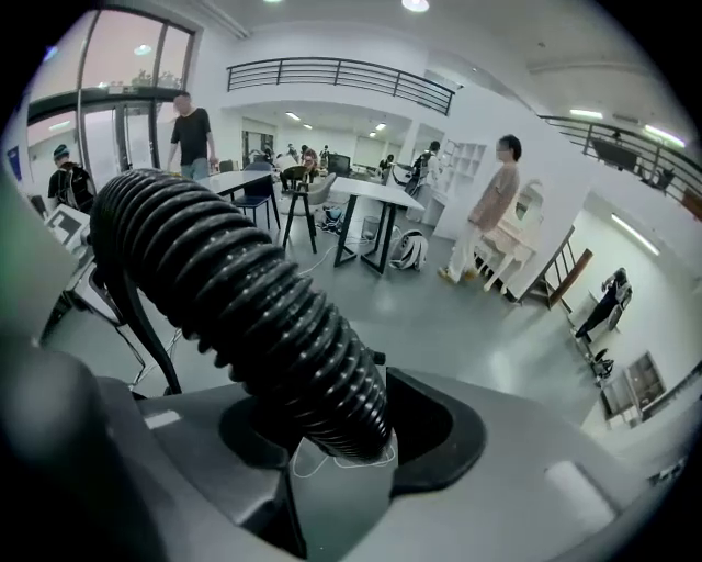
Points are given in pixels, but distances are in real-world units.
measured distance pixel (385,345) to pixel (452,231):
2.96 m.
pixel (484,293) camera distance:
1.81 m.
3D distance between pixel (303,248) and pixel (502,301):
2.65 m.
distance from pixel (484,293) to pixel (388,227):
1.57 m.
